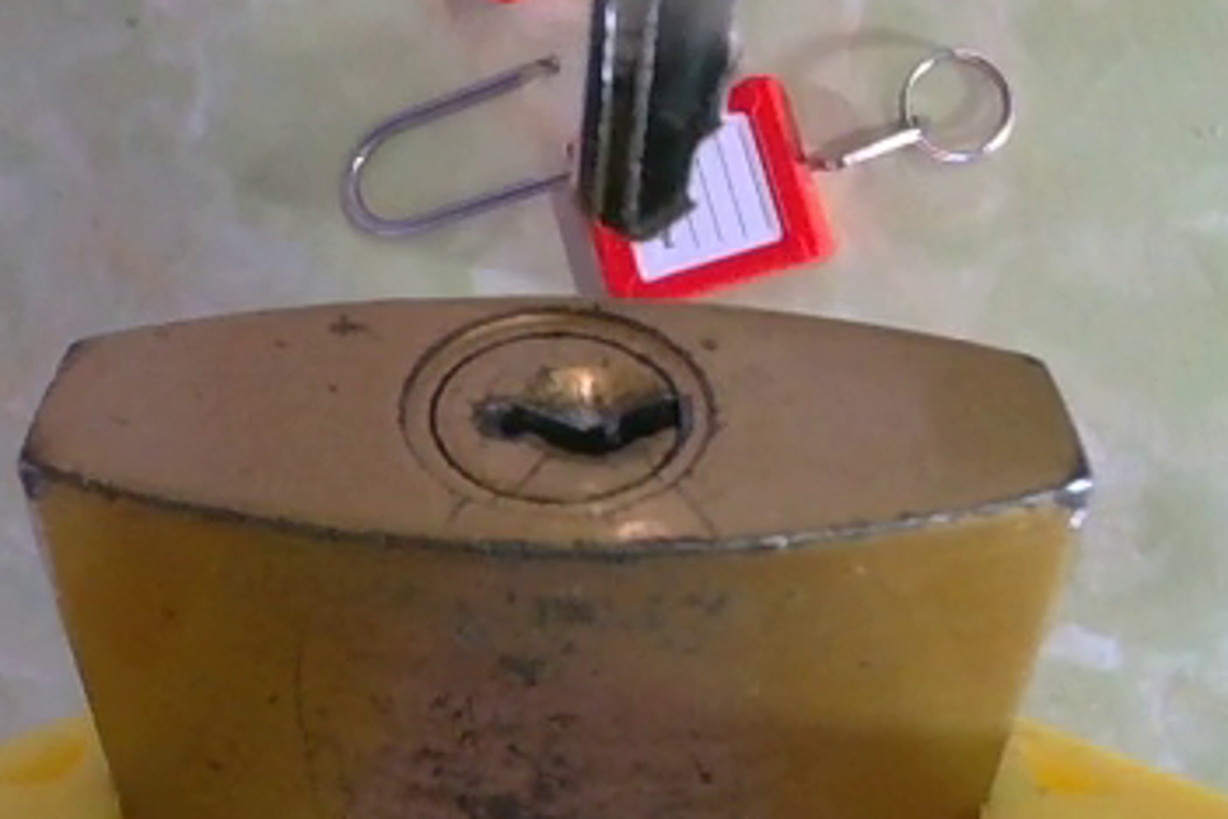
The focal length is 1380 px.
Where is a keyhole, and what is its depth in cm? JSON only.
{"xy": [558, 418], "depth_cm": 6.3}
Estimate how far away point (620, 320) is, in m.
0.068
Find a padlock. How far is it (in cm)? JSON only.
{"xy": [551, 656], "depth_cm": 6.0}
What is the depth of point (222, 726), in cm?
6.7
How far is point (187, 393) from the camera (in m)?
0.065
